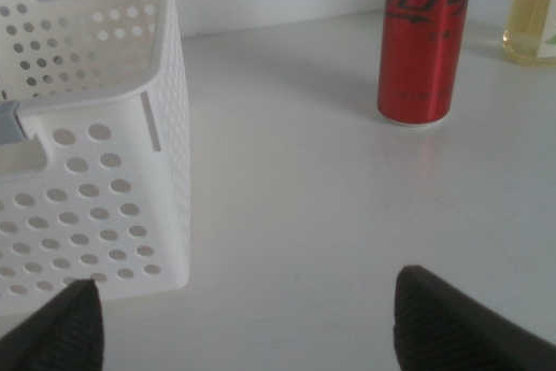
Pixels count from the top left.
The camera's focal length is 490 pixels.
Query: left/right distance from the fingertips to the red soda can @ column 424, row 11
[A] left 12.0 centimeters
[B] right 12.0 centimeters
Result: [B]
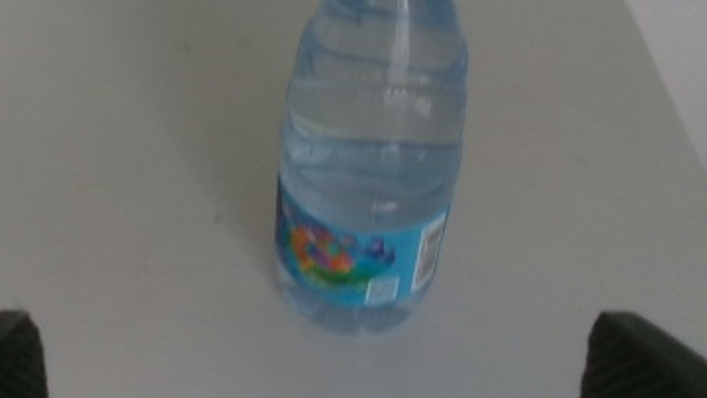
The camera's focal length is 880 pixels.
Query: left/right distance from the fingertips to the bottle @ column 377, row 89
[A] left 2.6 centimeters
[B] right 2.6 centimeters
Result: [B]
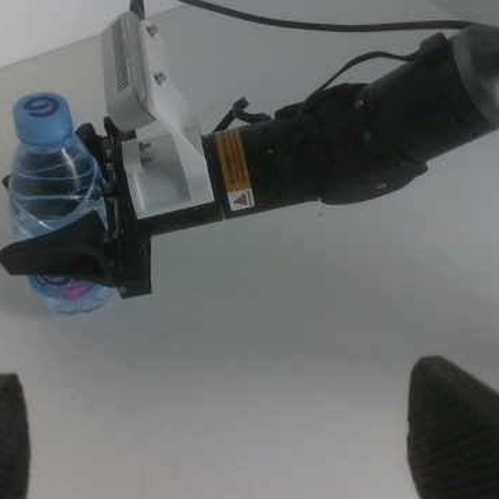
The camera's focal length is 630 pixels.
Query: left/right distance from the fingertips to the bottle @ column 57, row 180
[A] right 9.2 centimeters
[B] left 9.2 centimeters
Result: [B]
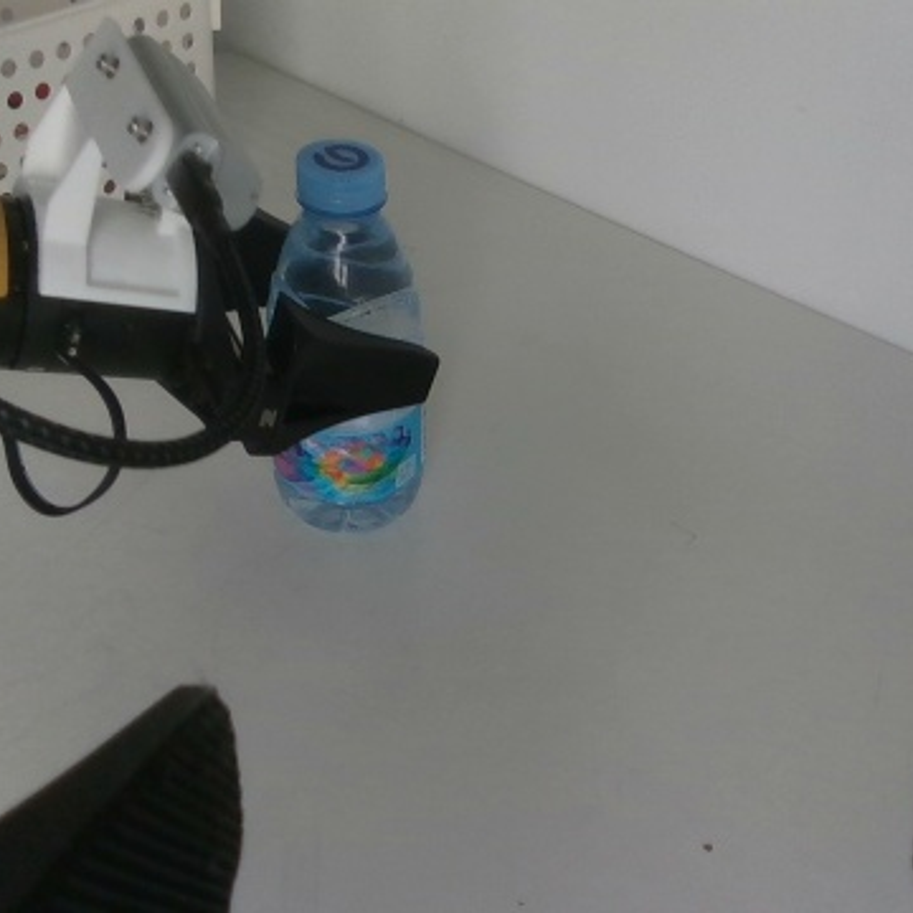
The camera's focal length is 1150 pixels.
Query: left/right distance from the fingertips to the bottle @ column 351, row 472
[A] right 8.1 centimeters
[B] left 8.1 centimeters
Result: [B]
